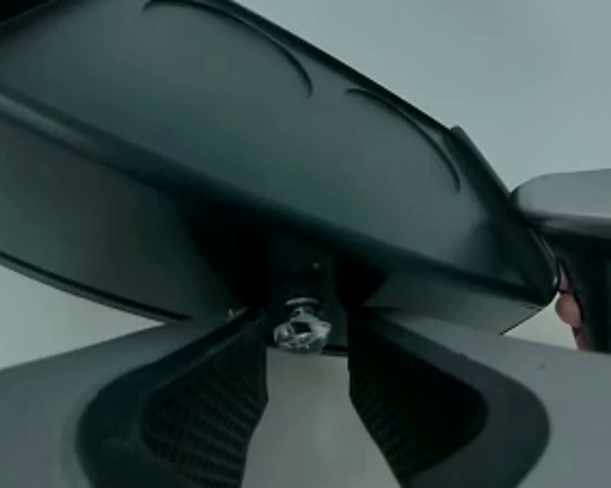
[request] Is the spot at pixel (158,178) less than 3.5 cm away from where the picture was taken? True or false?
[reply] False.
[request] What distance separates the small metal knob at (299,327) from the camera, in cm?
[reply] 10.2 cm.
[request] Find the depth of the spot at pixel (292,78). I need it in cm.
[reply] 11.6 cm.
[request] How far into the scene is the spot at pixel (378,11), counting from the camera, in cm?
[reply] 30.7 cm.
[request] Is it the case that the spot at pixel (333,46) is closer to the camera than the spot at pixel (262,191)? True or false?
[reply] False.
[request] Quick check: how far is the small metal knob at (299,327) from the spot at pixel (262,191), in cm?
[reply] 4.5 cm.
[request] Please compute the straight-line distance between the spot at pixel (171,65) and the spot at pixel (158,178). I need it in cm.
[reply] 4.5 cm.
